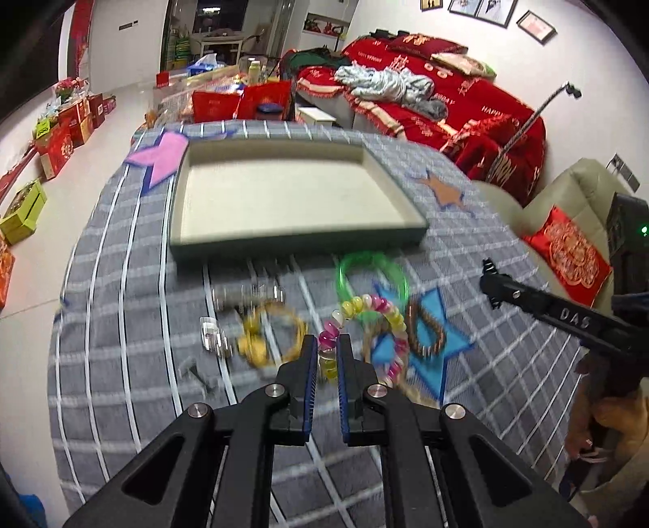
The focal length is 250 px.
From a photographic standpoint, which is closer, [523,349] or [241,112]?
[523,349]

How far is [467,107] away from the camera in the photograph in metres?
1.241

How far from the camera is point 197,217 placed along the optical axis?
0.817 feet

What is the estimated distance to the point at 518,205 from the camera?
806 mm

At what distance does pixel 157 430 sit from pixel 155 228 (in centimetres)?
20.5

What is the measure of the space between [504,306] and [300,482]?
1.110ft

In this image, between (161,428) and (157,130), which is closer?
(161,428)

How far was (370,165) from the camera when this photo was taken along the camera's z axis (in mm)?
389

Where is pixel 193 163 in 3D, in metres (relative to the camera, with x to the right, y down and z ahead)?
(-0.197, -0.168, 0.302)

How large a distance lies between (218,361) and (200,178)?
0.810 ft

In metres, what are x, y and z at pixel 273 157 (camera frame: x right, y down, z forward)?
(-0.084, -0.188, 0.353)

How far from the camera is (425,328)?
0.786ft

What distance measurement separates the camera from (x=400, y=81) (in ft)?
4.062

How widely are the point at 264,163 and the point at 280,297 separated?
0.232 m

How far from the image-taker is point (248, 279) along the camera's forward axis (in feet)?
0.725

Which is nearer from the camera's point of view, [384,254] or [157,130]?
[384,254]

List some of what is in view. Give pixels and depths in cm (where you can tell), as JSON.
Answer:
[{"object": "glossy multicolour bead bracelet", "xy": [366, 321]}, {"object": "grey checked cloth", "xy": [121, 365], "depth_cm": 14.2}]

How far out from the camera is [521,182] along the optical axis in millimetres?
1070
